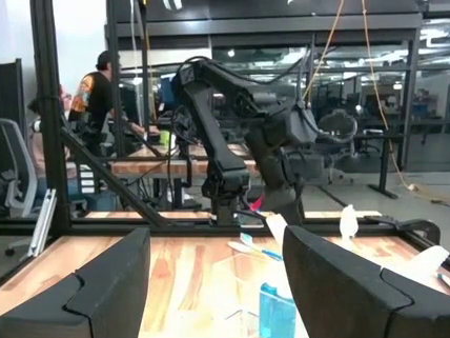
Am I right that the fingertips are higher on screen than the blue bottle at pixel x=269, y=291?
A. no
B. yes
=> B. yes
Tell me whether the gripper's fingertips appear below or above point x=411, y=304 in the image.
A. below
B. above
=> B. above
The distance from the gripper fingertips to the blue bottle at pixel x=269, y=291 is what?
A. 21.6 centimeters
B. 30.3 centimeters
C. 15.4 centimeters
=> B. 30.3 centimeters
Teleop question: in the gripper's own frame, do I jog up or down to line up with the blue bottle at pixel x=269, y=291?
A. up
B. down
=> B. down
